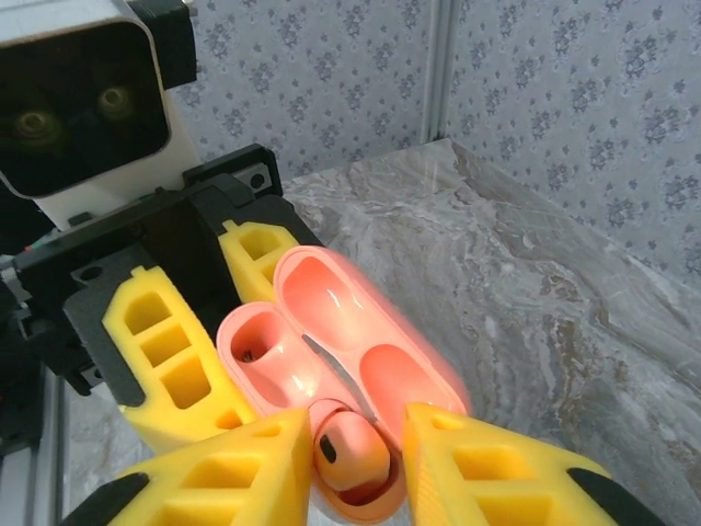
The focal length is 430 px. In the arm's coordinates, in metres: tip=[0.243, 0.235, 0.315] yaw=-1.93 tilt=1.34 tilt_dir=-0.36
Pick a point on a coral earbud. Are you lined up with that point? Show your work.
Coral earbud: pixel (351, 455)
Going straight down, the gripper lands at: (357, 425)
Gap right in the image ~ -0.001 m
Gap up in the image ~ -0.011 m
Image right, in the arm's axes = (cos(yaw), sin(yaw)) = (cos(-1.93), sin(-1.93)) = (-0.352, -0.936)
Image up, in the arm's axes = (-sin(yaw), cos(yaw)) = (0.936, -0.352)
Move = gap right * image right + gap up * image up = -0.001 * (-0.352, -0.936) + (-0.011) * (0.936, -0.352) = (-0.010, 0.005) m
Target = tip + move = (0.243, 0.235) + (-0.010, 0.005) = (0.233, 0.240) m
Distance to move = sqrt((-0.010)**2 + 0.005**2) = 0.011 m
Lined up (within 0.02 m)? 0.011 < 0.02, so yes
